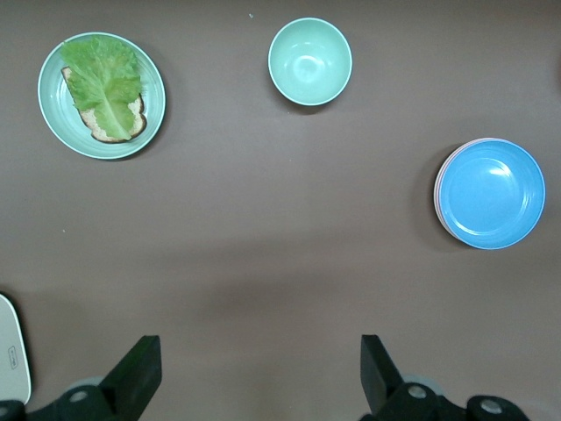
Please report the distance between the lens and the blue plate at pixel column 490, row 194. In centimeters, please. 63.3 centimetres
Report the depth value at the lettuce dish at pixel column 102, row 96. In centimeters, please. 54.5 centimetres
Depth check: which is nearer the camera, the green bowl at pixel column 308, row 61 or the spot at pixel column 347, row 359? the green bowl at pixel column 308, row 61
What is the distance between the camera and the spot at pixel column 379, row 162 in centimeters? 61.9 centimetres
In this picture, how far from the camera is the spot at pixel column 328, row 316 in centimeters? 65.0 centimetres
